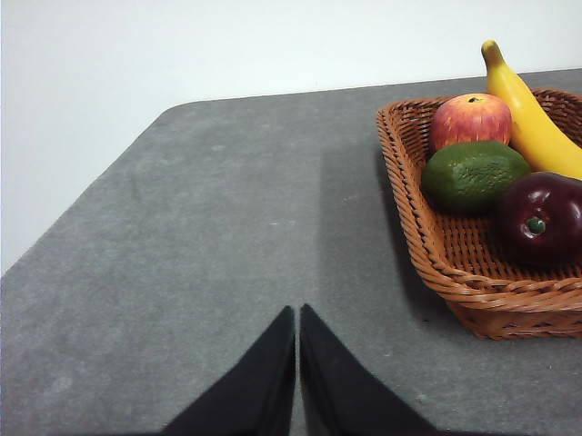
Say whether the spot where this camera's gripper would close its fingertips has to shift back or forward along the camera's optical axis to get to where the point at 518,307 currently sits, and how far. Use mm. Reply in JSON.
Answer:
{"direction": "forward", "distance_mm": 71}

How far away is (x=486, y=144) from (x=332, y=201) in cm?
14.2

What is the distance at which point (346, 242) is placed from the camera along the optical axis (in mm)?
341

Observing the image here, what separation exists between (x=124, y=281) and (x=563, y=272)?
31.5 centimetres

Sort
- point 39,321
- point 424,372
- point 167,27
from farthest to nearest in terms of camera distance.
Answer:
point 167,27, point 39,321, point 424,372

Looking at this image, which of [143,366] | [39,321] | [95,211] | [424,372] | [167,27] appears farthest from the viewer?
[167,27]

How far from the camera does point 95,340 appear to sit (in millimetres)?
279

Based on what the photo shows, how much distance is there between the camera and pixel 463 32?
643mm

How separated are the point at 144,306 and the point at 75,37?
56.7 centimetres

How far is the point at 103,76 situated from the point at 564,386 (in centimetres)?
74.6

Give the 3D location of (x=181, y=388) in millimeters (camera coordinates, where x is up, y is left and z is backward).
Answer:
(-99, 68, -242)

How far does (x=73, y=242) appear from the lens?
38.2 cm

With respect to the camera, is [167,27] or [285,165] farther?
[167,27]

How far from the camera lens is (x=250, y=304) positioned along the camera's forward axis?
0.293 meters

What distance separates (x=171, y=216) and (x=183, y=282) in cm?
10.4

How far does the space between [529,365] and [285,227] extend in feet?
0.690

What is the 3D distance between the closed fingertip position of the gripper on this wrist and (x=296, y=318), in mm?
160

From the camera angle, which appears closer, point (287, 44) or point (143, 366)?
point (143, 366)

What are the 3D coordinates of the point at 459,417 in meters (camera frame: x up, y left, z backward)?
(-0.101, -0.082, -0.211)

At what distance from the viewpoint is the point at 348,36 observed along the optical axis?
65.0 centimetres

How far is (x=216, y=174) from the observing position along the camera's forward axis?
47.2 cm

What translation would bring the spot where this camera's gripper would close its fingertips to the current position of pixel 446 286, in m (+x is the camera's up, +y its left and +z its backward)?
(-0.005, -0.074, -0.087)

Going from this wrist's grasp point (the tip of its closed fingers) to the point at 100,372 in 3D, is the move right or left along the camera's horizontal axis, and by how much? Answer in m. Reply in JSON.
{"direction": "left", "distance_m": 0.123}

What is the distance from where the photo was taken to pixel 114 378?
0.827 ft

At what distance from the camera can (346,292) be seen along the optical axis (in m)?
0.294

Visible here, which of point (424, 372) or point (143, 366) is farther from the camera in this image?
point (143, 366)

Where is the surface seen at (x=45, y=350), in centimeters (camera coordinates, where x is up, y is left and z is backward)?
(-8.8, 16.8, -27.6)
